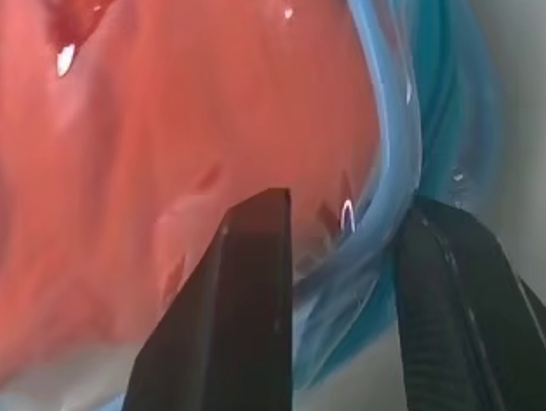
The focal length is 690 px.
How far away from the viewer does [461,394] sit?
0.066 m

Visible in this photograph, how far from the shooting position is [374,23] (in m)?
0.090

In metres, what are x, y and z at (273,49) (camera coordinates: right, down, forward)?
(0.000, -0.025, 0.107)

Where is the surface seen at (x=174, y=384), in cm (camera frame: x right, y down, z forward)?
(-0.9, 1.7, 6.5)

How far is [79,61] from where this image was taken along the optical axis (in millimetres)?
131

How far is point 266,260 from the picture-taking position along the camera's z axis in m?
0.074

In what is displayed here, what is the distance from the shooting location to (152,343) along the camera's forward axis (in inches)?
2.77

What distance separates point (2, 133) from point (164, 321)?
0.281 ft

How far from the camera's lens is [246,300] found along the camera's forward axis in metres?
0.069

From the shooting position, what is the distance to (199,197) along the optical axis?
11.5 cm

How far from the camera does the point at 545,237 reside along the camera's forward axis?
0.385 ft

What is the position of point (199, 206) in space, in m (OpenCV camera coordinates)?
(-0.012, 0.000, 0.115)

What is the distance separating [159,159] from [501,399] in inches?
3.01

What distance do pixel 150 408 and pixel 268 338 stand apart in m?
0.012

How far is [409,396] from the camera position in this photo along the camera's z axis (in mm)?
83
